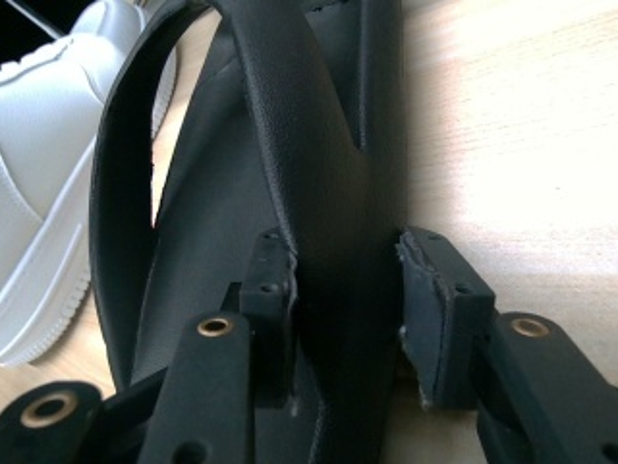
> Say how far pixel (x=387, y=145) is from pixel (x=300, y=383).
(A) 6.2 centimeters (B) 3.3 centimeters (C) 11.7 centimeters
(A)
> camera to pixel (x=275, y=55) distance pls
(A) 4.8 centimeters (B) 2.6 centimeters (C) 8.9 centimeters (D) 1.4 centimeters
(C)
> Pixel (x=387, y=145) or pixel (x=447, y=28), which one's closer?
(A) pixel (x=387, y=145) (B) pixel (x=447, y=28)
(A)
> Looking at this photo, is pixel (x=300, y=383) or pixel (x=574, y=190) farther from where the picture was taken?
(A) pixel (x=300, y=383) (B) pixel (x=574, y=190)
(B)
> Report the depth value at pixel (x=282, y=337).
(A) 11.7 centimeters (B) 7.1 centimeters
(B)
